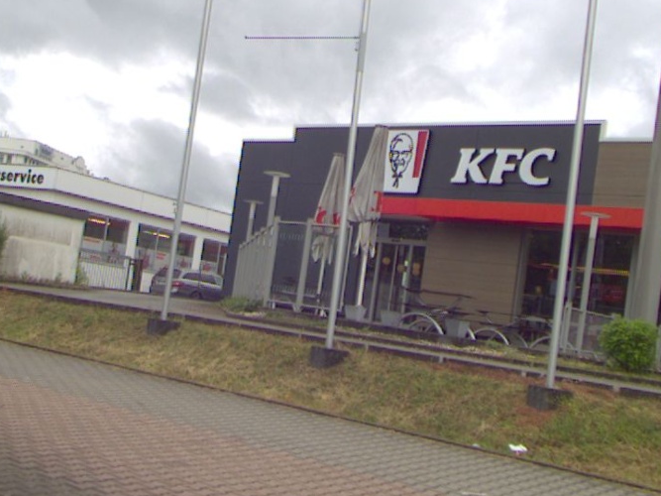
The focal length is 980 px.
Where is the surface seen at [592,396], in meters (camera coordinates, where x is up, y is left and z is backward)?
(-1.60, -2.89, -11.14)

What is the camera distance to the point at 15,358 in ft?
40.6

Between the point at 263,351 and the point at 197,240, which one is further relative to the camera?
the point at 197,240

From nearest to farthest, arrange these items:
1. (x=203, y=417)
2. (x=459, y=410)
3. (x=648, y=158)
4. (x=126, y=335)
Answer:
(x=203, y=417), (x=459, y=410), (x=126, y=335), (x=648, y=158)

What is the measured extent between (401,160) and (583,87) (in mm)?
17179

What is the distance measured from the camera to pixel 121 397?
10171mm

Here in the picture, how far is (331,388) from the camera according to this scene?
12.2 meters

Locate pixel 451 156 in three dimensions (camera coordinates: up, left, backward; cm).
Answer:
(246, -332, -2768)

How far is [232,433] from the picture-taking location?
893 centimetres

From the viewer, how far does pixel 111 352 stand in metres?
13.9

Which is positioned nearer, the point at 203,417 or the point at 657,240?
the point at 203,417

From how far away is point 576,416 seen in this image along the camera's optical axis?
10.8 m

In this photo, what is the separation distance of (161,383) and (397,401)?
2.89 m

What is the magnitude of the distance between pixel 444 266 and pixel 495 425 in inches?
645

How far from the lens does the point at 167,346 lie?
13886 mm

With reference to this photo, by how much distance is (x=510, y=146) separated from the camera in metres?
26.5

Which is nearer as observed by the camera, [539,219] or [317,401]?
[317,401]

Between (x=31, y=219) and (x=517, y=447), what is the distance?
18.2m

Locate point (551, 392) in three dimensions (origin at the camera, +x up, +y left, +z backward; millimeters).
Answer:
(-1525, -2406, -10911)

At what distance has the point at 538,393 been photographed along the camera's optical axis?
1102 cm

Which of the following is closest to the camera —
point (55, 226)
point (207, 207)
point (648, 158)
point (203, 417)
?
point (203, 417)

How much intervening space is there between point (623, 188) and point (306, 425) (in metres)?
16.4

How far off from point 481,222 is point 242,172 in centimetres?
916
